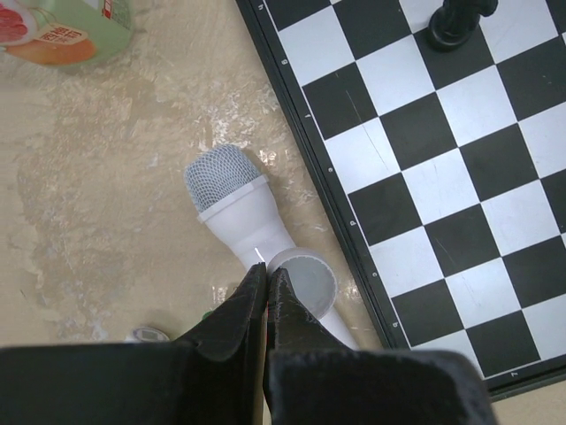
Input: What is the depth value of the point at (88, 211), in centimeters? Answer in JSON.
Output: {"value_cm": 25.4}
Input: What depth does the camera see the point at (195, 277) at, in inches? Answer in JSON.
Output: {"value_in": 9.9}
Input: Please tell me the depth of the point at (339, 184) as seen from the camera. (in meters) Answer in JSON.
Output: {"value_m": 0.213}
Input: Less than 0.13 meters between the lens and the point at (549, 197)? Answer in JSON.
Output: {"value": false}
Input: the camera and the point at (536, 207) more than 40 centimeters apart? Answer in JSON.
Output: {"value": false}
